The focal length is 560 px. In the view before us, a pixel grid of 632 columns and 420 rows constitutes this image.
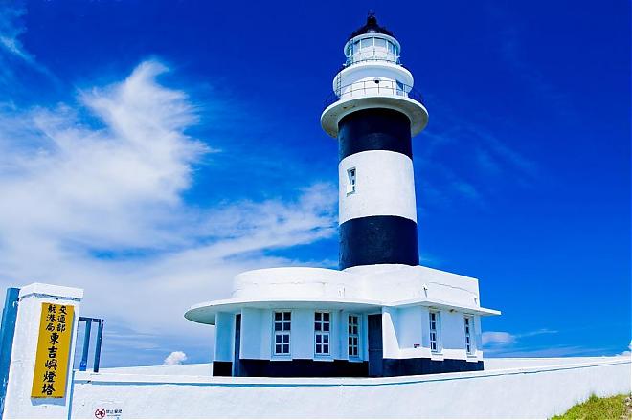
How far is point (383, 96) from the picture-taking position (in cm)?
1630

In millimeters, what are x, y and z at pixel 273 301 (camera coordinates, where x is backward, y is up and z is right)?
(-12633, -2076, -962)

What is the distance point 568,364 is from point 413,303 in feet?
17.5

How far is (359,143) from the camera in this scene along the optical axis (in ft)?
55.0

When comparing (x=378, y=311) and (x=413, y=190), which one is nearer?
(x=378, y=311)

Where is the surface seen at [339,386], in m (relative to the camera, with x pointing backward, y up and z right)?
(-10.18, -3.21, 0.43)

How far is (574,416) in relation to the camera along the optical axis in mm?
13875

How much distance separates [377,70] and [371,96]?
5.03 feet

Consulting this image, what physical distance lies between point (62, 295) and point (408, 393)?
662 cm

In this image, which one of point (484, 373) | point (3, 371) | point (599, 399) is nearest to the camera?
point (3, 371)

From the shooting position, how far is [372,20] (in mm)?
19047

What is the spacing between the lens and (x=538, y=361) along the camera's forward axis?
1892 centimetres

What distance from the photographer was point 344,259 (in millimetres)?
16328

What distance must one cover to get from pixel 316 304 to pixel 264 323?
138 cm

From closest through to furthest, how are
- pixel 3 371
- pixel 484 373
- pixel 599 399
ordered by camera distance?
pixel 3 371 → pixel 484 373 → pixel 599 399

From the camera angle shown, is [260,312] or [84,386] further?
[260,312]

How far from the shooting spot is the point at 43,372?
7.16m

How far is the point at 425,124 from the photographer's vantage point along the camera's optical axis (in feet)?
60.3

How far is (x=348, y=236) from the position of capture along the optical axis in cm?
1634

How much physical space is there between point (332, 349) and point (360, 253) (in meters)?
3.15

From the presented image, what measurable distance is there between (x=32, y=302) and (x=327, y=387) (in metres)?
5.25

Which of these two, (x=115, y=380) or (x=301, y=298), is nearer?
(x=115, y=380)

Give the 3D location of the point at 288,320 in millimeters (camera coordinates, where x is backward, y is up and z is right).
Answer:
(-13477, -2653, -658)
